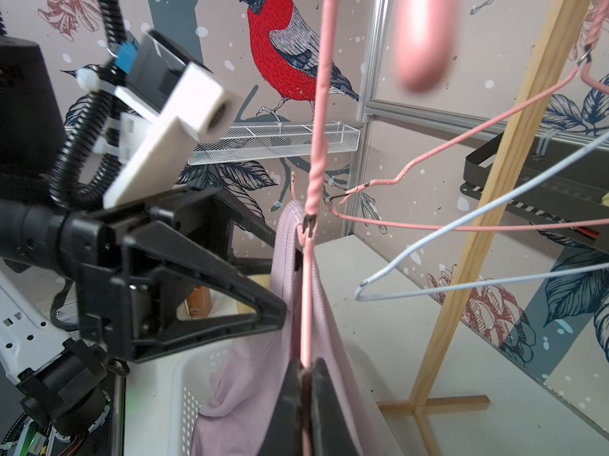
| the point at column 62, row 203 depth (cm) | 14.3 |
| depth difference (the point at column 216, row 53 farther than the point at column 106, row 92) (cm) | 43.3 |
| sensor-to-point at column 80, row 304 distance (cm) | 13.1 |
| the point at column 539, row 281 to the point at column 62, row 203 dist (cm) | 75.0 |
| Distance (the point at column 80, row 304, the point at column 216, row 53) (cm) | 59.5 |
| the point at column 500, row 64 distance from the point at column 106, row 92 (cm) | 67.0 |
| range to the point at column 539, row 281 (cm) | 53.7 |
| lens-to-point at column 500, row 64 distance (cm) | 51.1 |
